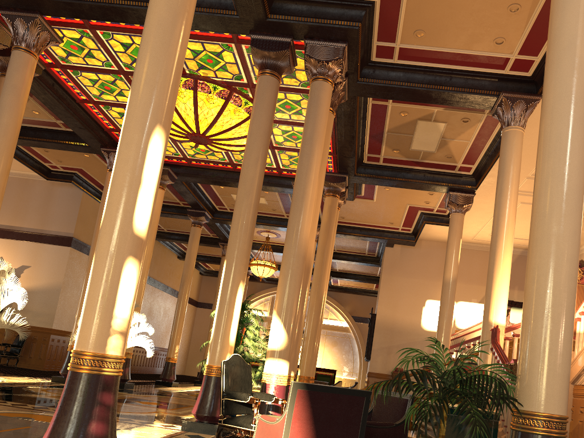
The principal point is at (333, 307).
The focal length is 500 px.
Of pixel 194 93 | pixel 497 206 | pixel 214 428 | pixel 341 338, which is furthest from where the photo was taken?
pixel 341 338

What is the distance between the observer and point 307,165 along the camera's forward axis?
7.27 meters

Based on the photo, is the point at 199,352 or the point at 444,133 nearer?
the point at 444,133

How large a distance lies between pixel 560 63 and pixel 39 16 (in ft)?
25.7

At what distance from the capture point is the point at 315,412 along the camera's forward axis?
3.41m

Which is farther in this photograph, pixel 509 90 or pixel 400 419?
pixel 509 90

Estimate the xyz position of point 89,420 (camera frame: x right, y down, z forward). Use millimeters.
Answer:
(-1666, 786, 3440)

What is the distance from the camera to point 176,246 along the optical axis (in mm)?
23766

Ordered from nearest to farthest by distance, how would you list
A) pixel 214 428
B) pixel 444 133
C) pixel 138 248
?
1. pixel 138 248
2. pixel 214 428
3. pixel 444 133

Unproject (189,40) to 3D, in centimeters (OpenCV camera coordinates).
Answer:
(-243, -446, 830)

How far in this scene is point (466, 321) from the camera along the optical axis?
17.4 m

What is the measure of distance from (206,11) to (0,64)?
13.8ft

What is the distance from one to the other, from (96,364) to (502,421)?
5.12 m

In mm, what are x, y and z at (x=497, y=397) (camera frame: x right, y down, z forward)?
(1179, 633, 3495)

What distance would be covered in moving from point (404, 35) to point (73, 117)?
7706 mm

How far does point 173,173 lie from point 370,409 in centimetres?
1075

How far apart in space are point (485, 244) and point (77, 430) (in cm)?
1624

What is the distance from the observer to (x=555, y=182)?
3.58 meters

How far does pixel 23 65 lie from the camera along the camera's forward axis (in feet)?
25.4

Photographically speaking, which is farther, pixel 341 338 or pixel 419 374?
pixel 341 338

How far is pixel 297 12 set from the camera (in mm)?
7094

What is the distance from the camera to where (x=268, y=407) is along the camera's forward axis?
675 centimetres

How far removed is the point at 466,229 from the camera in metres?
16.3
